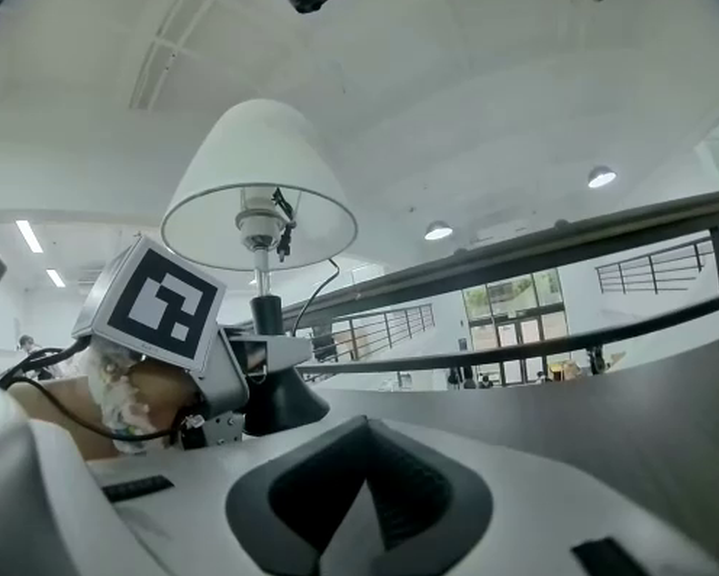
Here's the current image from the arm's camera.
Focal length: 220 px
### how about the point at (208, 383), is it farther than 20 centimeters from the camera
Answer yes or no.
no

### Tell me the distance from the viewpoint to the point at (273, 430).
18 centimeters

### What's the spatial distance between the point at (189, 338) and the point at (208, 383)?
3 centimeters

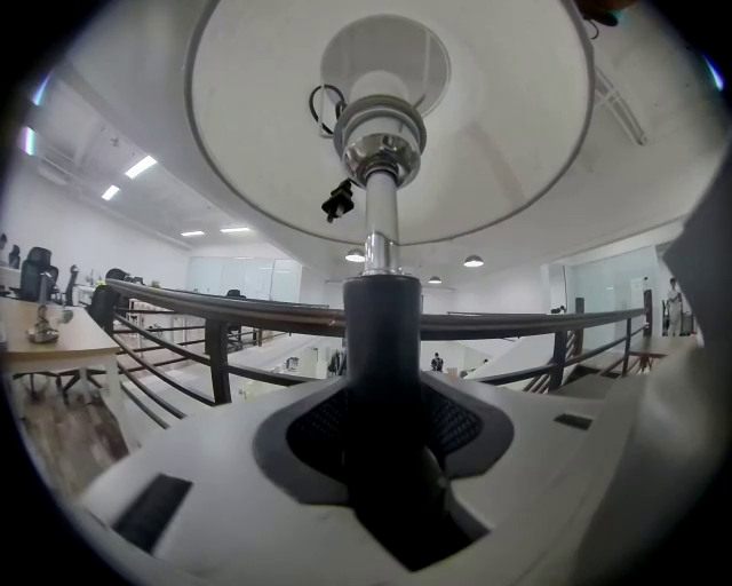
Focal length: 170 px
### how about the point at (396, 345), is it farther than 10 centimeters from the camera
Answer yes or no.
no

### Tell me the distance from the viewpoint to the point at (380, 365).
8 centimeters

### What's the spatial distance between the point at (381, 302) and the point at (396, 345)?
2 centimeters

